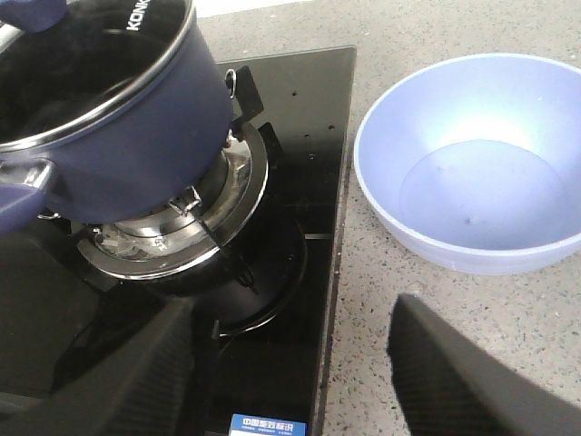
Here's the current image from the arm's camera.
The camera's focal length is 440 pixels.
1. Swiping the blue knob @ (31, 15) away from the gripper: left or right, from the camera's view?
left
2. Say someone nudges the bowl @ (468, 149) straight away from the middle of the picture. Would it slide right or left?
right
